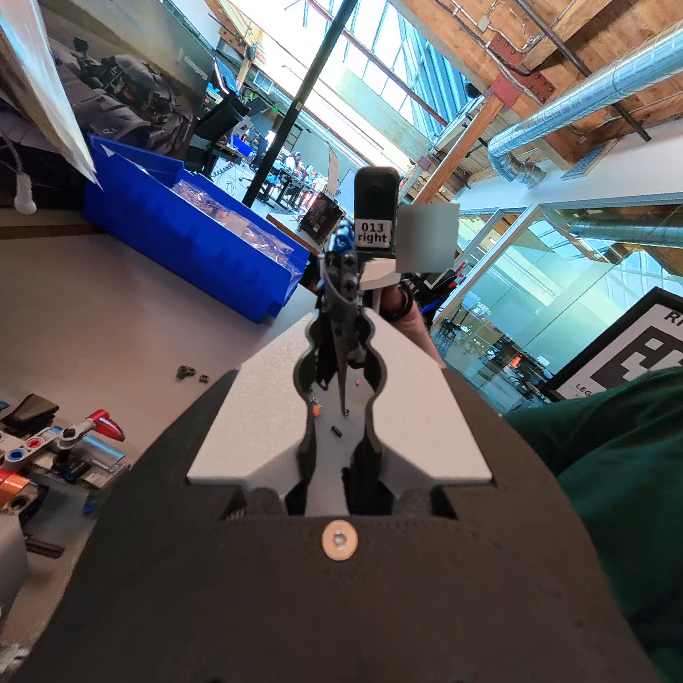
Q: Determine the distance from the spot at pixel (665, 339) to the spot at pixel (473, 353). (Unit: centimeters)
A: About 407.3 centimeters
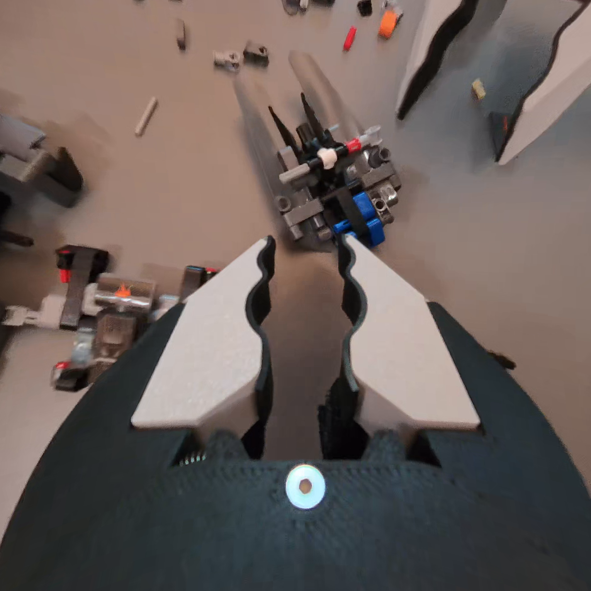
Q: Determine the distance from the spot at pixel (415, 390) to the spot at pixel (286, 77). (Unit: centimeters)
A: About 19.6 centimeters
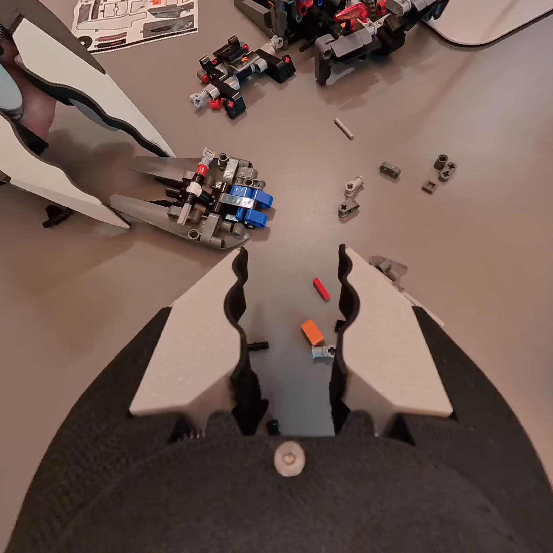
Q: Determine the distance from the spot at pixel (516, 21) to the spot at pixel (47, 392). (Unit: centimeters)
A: About 46.8 centimeters
